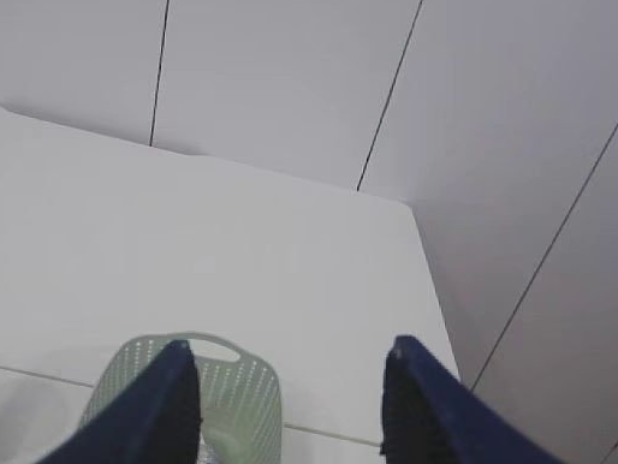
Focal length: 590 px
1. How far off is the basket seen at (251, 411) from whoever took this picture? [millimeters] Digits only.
560
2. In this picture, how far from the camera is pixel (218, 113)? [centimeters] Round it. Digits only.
104
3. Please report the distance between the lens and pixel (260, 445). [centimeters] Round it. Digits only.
53
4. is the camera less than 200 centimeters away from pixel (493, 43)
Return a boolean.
true
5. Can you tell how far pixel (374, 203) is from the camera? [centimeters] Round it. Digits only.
110
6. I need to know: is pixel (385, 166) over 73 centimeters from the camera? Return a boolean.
true
